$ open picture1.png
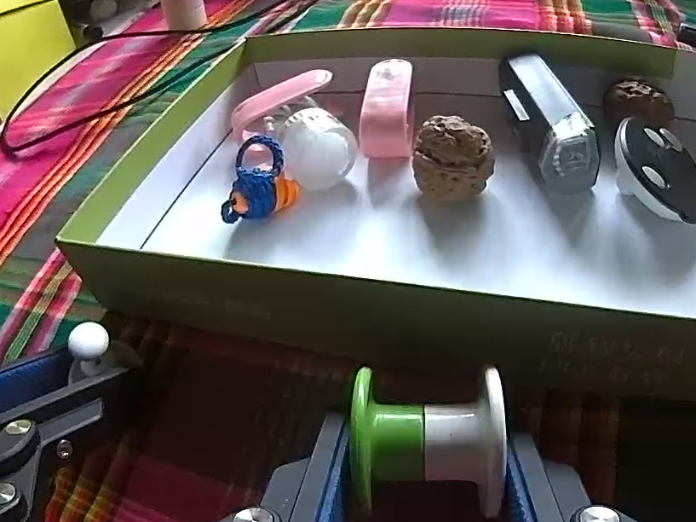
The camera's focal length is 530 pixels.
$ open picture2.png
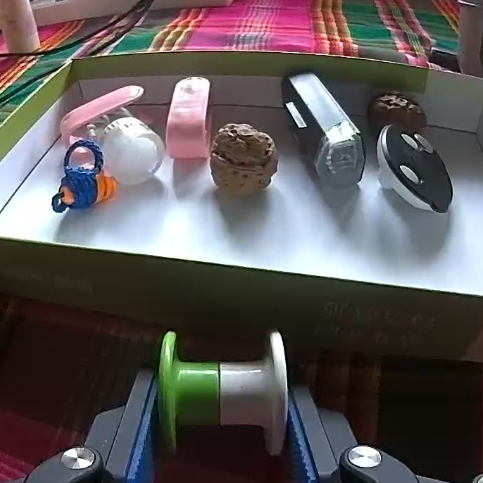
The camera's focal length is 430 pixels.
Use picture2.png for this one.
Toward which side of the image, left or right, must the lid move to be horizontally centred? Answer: left
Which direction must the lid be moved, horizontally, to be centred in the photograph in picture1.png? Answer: left
